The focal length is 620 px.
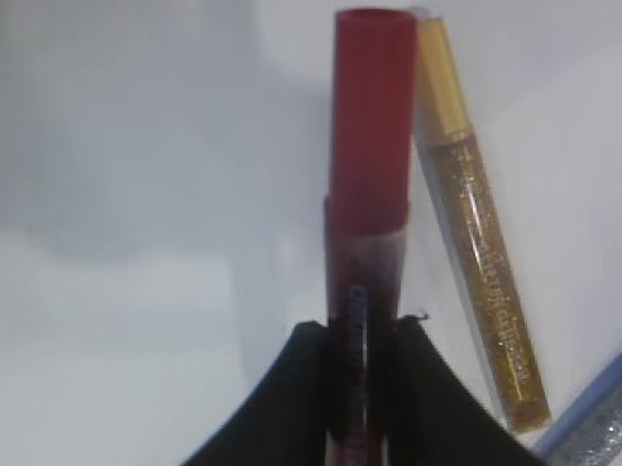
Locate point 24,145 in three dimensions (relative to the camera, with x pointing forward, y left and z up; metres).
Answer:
(0.173, 0.077, 0.024)

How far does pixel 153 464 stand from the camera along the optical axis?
20.4 cm

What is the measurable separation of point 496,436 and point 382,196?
1.44 inches

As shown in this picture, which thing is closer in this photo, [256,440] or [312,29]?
[256,440]

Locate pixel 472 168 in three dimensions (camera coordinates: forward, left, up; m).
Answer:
(0.169, -0.045, 0.018)

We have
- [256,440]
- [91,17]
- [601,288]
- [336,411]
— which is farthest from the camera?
[601,288]

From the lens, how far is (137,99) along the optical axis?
0.170 metres

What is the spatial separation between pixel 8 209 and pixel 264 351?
83 mm

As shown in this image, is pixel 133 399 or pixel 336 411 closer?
pixel 336 411

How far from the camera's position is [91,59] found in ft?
0.546

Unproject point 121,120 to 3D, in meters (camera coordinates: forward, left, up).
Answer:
(0.172, 0.051, 0.031)

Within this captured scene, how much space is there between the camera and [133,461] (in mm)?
203

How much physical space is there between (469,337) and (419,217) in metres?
0.043

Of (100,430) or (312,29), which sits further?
(100,430)

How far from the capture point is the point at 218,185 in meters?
0.178

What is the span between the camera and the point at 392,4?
0.164 meters

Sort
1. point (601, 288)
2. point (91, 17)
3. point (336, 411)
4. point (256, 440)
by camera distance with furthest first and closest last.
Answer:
point (601, 288) > point (91, 17) > point (336, 411) > point (256, 440)

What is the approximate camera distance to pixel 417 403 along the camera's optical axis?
0.290 ft

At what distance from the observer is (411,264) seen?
7.36 inches

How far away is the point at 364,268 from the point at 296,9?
93 mm

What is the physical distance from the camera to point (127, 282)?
0.186 metres

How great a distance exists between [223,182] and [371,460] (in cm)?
9.3

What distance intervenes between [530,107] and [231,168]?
8.7 centimetres
